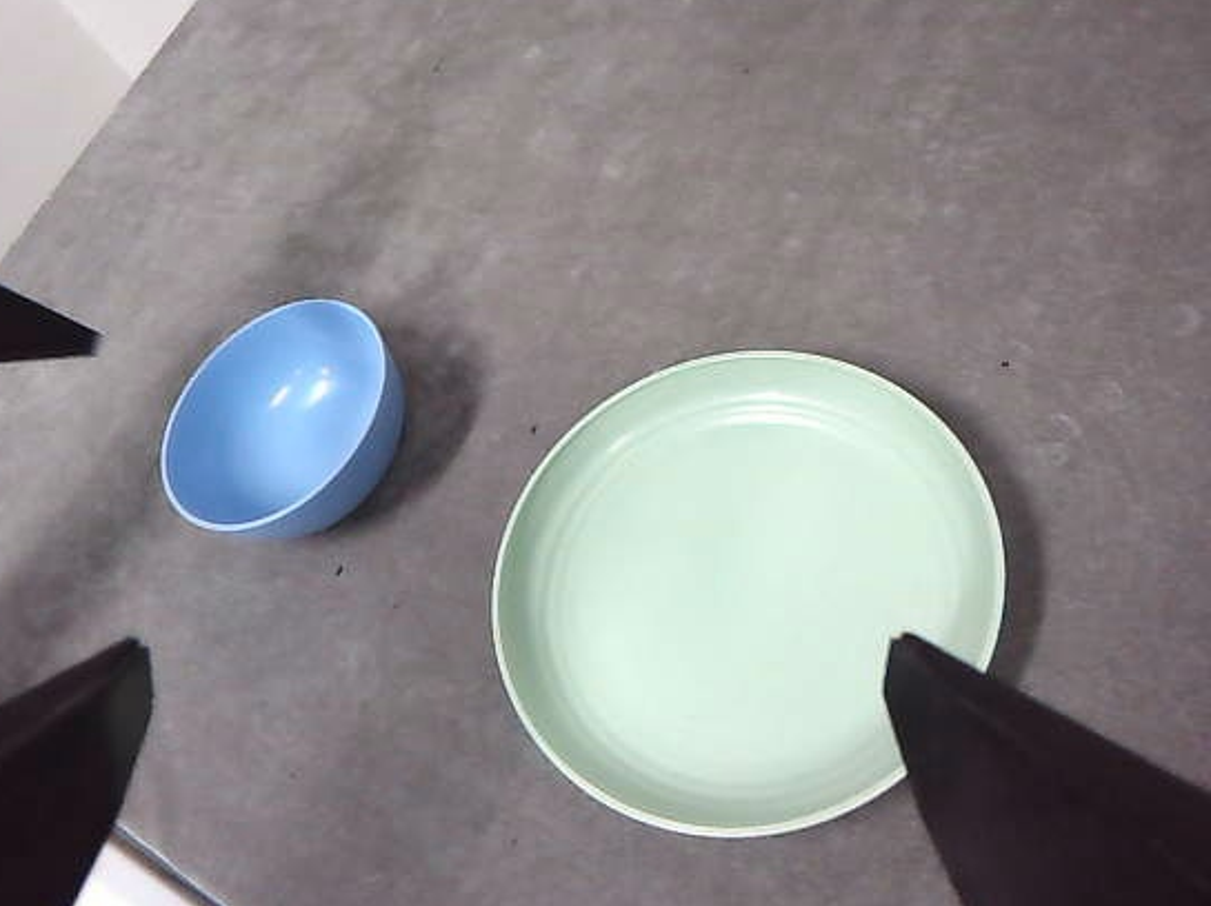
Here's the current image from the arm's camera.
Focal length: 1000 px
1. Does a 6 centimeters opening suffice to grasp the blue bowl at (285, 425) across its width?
no
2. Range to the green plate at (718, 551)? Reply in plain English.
Along the camera's viewing axis, the green plate at (718, 551) is 0.420 meters out.
